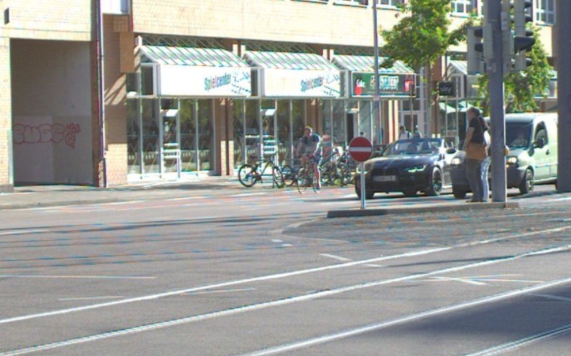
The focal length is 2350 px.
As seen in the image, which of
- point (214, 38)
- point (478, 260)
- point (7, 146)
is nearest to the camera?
point (478, 260)

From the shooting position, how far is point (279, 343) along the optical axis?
581 inches

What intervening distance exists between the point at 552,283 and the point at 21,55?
47087 millimetres

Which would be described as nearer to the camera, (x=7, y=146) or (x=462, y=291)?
(x=462, y=291)

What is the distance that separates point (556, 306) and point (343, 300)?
1.70 metres

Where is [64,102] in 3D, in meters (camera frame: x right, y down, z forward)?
(-6.66, -2.28, 71.28)

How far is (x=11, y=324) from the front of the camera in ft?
53.2

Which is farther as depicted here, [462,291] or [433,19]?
[433,19]

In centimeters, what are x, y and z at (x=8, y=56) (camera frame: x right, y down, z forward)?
(-760, -331, 6487)

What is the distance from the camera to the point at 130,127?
72.7 m

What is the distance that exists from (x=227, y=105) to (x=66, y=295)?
2398 inches

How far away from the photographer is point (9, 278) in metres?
20.4

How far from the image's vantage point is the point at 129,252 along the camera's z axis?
943 inches

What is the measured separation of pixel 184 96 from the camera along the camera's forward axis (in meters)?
76.3

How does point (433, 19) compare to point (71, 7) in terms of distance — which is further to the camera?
point (433, 19)

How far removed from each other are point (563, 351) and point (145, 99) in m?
59.7

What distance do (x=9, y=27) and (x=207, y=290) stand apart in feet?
152

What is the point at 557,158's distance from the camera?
5084 centimetres

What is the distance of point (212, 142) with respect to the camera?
258ft

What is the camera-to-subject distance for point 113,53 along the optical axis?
2781 inches

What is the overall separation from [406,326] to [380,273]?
4852 mm

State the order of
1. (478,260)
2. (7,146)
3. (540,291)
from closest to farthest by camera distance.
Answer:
(540,291)
(478,260)
(7,146)

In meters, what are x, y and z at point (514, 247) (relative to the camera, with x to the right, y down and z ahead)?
(2.43, 0.73, 24.87)
